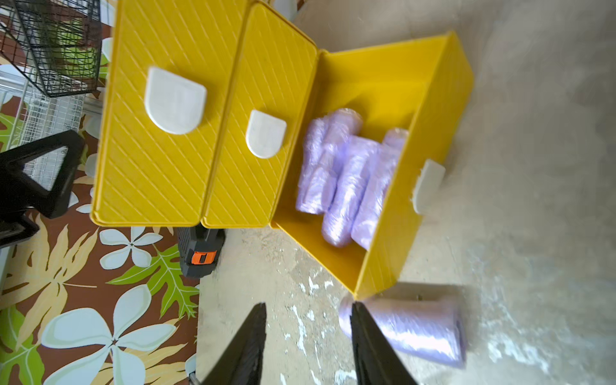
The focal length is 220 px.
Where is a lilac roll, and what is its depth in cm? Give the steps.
Position in the image: (338, 218)
Opposite edges: (332, 244), (364, 138)
Size in pixels = √((364 - 332)² + (244 - 138)²) = 111 px
Real size ≈ 10.6 cm
Distance = focal length × real size / size in pixels = 220 × 10.6 / 111 = 21.0 cm
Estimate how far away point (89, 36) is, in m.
0.442
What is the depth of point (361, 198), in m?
0.218
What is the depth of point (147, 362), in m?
0.592
